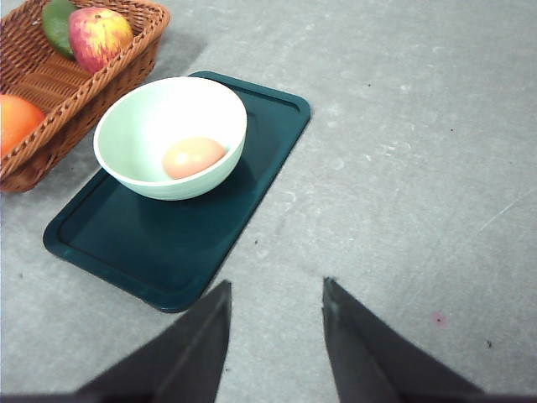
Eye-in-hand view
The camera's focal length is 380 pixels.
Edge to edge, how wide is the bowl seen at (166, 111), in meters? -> 0.129
